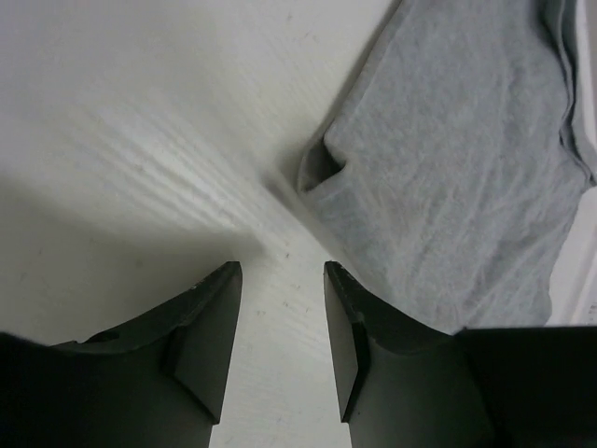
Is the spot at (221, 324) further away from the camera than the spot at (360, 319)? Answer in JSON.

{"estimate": true}

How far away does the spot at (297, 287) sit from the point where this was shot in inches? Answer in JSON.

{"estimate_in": 7.1}

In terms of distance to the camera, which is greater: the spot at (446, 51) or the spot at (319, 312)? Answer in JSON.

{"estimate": "spot at (446, 51)"}

